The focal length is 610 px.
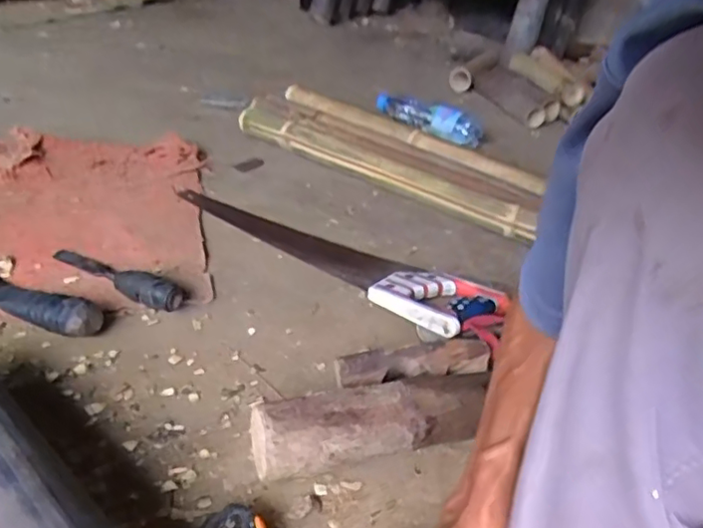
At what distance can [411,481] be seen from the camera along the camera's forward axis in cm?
57.0

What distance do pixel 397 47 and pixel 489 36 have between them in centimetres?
22.5

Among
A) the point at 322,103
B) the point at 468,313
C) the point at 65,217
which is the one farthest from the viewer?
the point at 322,103

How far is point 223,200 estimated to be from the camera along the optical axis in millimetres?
942

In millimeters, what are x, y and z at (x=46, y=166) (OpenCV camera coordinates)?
(-467, -149, 937)

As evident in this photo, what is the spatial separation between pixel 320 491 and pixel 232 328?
235 millimetres

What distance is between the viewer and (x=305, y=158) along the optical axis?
3.410 feet

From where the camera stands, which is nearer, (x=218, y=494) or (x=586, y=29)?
(x=218, y=494)

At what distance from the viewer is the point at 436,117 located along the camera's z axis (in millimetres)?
1110

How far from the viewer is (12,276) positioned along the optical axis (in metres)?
0.740

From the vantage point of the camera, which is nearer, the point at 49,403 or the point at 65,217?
the point at 49,403

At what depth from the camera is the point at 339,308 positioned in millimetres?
752

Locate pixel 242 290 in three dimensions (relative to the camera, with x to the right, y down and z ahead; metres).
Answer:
(-0.136, 0.033, 0.764)

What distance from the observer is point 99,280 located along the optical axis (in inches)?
29.04

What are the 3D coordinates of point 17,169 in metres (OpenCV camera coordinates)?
(-0.511, -0.144, 0.937)

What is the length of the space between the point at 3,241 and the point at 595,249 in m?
0.791

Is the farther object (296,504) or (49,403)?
(49,403)

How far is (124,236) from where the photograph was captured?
0.812m

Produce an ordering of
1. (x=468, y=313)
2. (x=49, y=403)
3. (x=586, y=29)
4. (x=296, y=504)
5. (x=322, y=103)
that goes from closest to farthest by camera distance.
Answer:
(x=296, y=504), (x=49, y=403), (x=468, y=313), (x=322, y=103), (x=586, y=29)

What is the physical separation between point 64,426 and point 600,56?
1.280 meters

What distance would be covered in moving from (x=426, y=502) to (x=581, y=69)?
1091 mm

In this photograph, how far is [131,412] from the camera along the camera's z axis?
0.600m

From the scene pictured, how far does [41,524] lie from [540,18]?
1344mm
